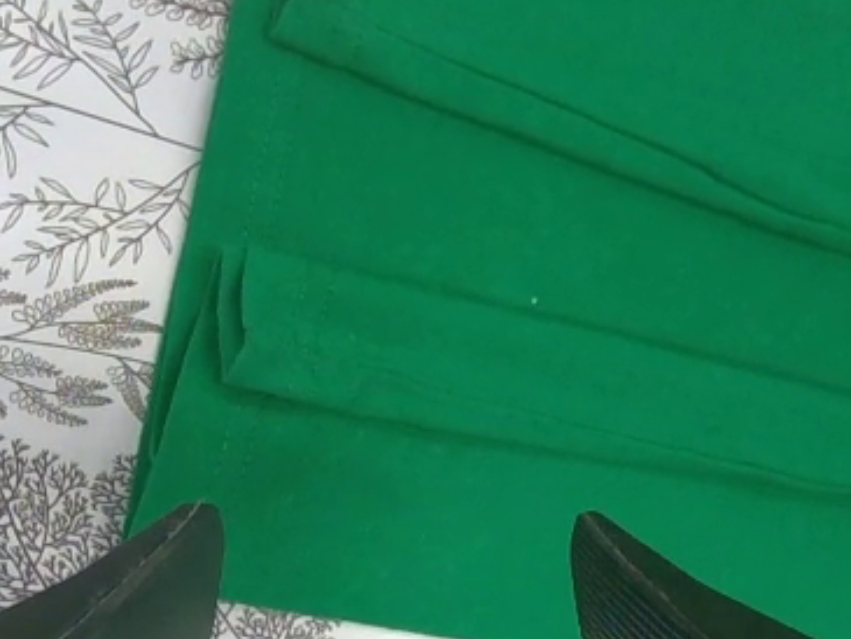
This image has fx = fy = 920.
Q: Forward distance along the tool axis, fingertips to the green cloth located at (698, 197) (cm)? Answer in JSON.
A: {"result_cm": 11.6}
